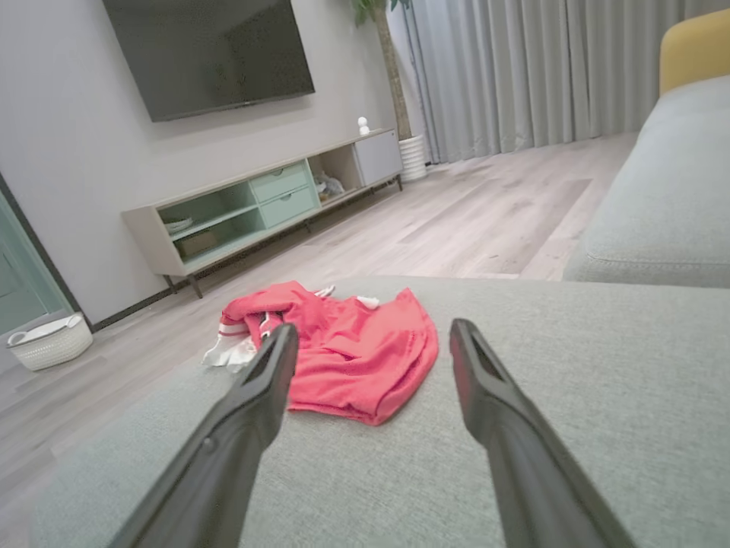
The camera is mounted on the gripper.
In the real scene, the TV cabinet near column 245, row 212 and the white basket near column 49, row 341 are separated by 3.8ft, point to point.
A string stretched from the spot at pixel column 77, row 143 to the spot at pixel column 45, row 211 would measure 1.2ft.
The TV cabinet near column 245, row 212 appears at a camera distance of 7.5ft.
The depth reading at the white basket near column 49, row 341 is 5.4ft.
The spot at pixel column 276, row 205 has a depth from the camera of 7.6ft.
